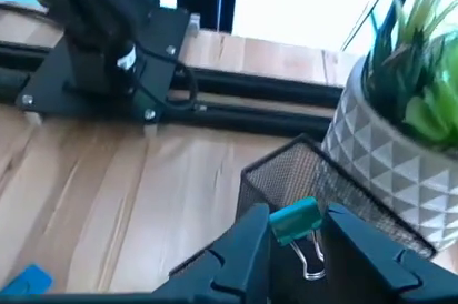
The distance from the gripper fingertips to the white faceted pot at x=436, y=168 is what?
Options: 6.9 cm | 12.6 cm
Answer: 12.6 cm
The distance from the gripper fingertips to the small teal binder clip at x=294, y=218 is what?
Answer: 0.3 cm
The distance from the gripper fingertips to the black frame rail at x=247, y=119 is what?
Options: 25.4 cm | 6.1 cm | 12.5 cm
Answer: 25.4 cm
